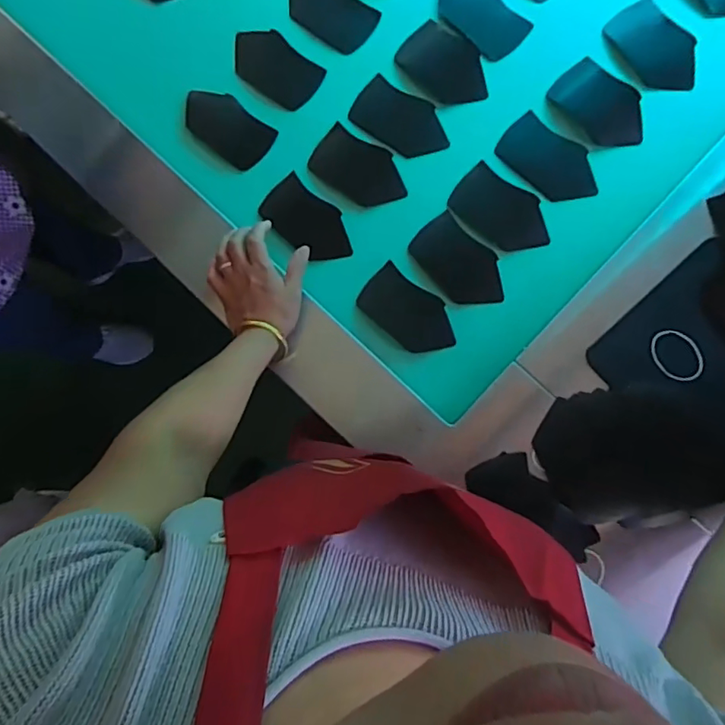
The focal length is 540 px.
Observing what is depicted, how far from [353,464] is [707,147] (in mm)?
606

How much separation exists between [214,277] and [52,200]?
101.4cm

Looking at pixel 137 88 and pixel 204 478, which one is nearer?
pixel 204 478

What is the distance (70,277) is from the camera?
5.049 feet

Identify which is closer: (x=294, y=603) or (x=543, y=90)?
(x=294, y=603)

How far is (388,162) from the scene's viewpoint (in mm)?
678

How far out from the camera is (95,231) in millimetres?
1458

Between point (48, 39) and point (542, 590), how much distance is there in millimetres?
850

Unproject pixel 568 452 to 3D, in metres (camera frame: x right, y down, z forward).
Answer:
(0.235, 0.103, 0.619)

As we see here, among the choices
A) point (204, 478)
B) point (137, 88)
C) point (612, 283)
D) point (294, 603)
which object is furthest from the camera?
point (137, 88)

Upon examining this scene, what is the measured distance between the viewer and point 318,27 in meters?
0.715

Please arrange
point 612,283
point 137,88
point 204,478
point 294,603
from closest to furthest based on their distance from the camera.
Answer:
1. point 294,603
2. point 204,478
3. point 612,283
4. point 137,88

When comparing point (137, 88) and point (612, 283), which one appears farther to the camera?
point (137, 88)

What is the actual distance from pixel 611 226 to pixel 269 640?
61.5cm

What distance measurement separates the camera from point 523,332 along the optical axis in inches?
25.31

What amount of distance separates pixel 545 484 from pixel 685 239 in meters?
0.327

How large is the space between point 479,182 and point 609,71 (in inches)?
8.24

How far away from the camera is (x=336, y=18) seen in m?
0.714

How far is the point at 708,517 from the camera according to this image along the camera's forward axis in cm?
58.1

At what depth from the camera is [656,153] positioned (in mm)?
660

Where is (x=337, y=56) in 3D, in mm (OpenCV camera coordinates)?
(-32, -401, 713)

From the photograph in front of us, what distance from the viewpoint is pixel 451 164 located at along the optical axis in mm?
689

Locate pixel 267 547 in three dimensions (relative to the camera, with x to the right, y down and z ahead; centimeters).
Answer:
(-4.7, 9.1, 26.9)
